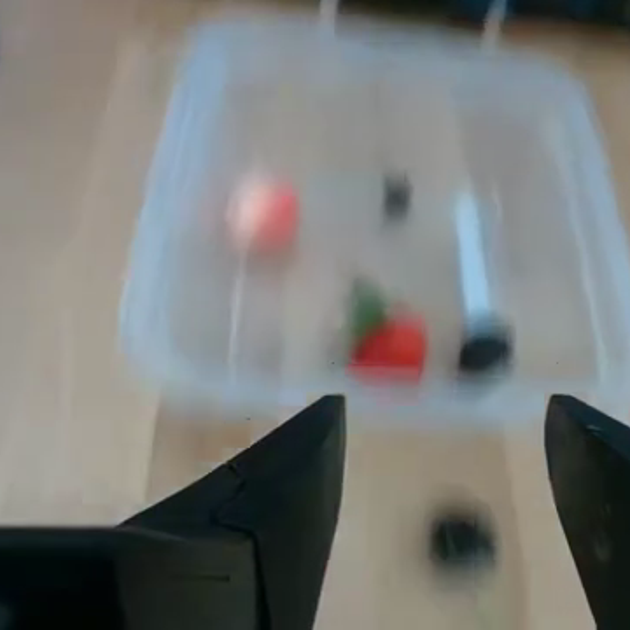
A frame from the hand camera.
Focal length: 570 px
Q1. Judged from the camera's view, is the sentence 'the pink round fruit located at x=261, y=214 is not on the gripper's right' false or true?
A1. true

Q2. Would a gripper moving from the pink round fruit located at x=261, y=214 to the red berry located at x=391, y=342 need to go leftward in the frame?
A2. no

